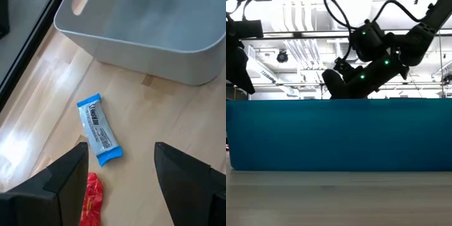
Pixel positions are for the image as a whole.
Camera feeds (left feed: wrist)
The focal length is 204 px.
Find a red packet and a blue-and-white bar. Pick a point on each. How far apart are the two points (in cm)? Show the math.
Red packet: pixel (91, 198), depth ≈ 23.4 cm
Blue-and-white bar: pixel (100, 131), depth ≈ 24.8 cm
Offset in the image plane ≈ 7.7 cm
Depth offset = 24.8 - 23.4 = 1.4 cm
Distance = √(offset in the image plane² + depth offset²) = √(7.7² + 1.4²) = 7.8 cm
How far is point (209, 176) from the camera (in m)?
0.068
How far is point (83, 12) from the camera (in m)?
0.275
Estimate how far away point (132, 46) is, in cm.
18.9
